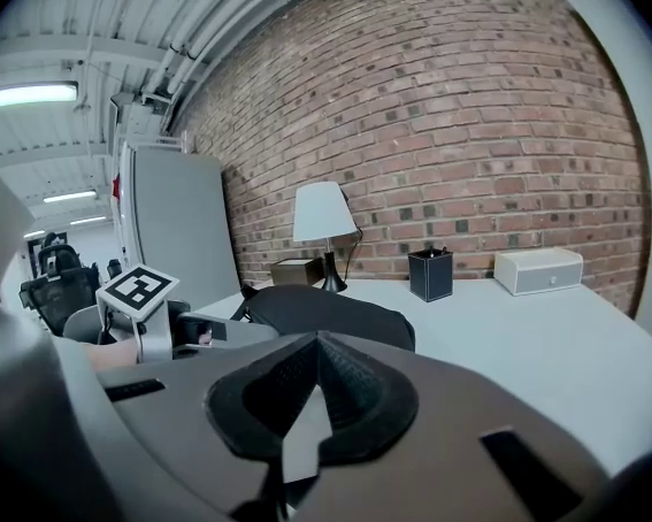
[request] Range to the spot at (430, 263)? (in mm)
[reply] 394 mm
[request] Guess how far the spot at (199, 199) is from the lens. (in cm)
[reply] 79.6 cm
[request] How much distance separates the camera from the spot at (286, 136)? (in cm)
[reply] 68.9 cm
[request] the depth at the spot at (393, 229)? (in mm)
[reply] 591 mm
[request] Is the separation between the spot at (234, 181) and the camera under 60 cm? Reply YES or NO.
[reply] NO
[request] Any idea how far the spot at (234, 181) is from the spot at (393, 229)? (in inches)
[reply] 38.4 in
